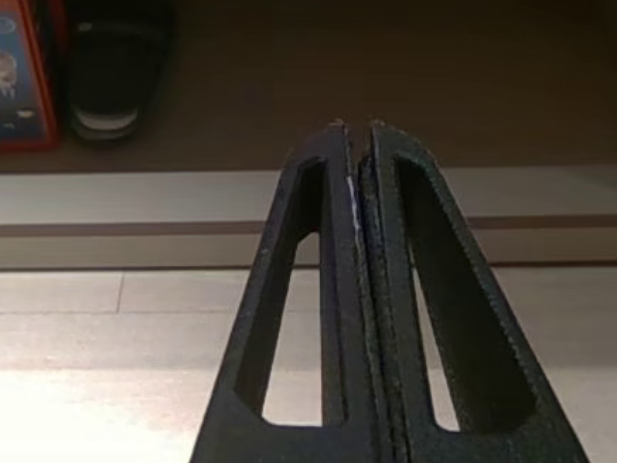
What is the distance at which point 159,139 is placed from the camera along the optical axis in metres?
1.00

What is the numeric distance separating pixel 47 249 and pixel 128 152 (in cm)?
13.5

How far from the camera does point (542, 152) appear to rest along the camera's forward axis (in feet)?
3.22

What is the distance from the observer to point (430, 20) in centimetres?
113.6

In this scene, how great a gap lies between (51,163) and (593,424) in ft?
1.96

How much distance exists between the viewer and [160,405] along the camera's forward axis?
2.837ft

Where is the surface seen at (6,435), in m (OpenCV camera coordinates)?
(-0.277, 0.185, 0.845)

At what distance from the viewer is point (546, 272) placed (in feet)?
3.18

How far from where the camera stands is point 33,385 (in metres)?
0.88

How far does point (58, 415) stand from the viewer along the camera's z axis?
85.8 cm

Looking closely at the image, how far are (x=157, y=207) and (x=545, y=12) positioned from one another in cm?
55.0

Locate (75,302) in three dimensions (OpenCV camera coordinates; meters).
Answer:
(-0.239, 0.070, 0.946)

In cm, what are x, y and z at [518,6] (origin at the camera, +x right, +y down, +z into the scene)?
(26.2, -28.4, 115.4)

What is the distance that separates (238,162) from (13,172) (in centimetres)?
23.9

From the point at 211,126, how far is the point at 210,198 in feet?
0.36

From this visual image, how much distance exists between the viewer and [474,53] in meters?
1.09

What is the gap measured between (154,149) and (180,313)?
0.18 metres

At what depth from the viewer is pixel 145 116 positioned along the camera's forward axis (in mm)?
984
